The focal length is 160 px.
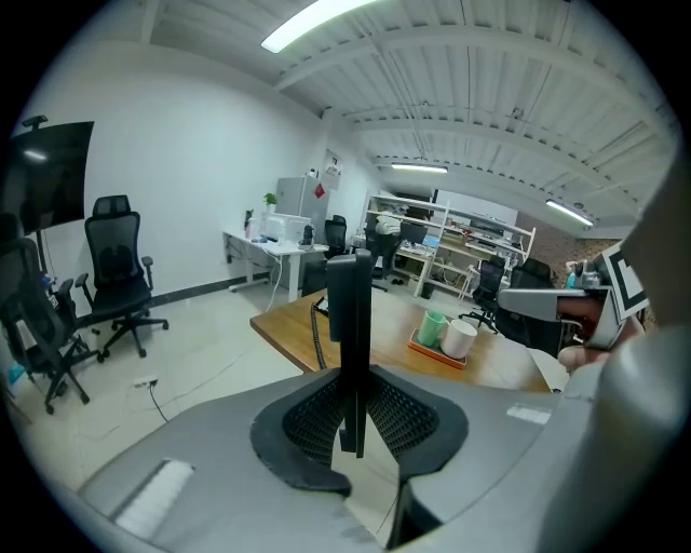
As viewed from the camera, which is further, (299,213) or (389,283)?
(389,283)

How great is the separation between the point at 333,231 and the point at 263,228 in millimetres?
1378

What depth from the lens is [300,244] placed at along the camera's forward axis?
4.233 ft

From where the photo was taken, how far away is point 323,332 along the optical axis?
442mm

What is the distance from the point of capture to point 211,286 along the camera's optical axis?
1.581m

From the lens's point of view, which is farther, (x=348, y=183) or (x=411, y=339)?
(x=348, y=183)

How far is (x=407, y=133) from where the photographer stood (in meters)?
2.081

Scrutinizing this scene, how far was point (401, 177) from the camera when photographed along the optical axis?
352.7 cm

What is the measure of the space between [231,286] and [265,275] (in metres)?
0.497

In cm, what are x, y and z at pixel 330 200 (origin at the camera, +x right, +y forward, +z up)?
(-26.4, 251.2, 132.3)

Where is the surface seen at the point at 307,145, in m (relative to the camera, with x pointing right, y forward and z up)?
(-0.567, 1.895, 1.933)

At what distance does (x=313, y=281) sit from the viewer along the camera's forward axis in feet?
5.806

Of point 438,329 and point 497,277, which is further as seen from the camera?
point 497,277

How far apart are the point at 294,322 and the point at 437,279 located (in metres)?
3.551

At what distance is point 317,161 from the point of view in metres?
2.071

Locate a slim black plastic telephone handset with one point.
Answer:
(349, 307)

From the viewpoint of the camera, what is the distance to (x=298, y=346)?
366 mm

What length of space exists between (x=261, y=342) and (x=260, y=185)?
176.2 centimetres
